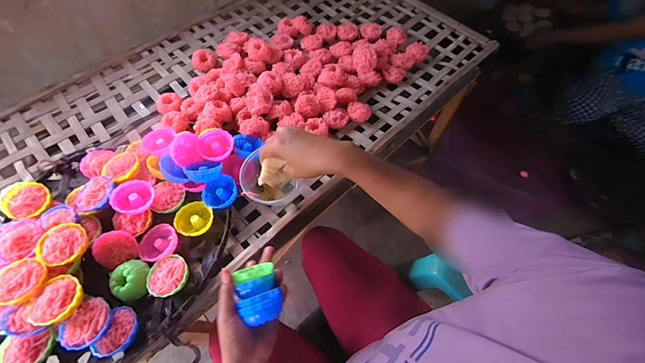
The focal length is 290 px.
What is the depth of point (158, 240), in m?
0.460
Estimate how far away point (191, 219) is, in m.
0.482
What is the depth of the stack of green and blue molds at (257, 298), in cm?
39.3
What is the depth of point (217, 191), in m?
0.488
